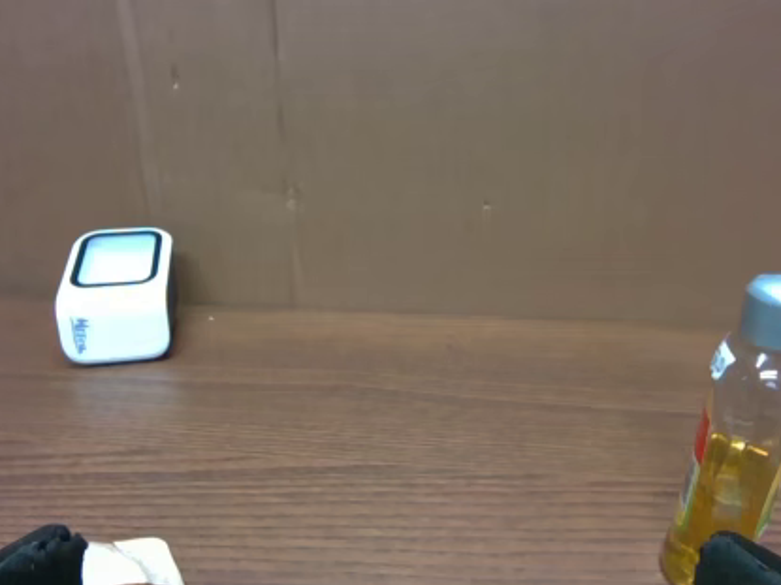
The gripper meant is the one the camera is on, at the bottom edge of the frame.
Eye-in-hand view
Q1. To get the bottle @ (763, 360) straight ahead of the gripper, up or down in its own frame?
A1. down

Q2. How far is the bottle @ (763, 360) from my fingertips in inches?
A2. 9.1

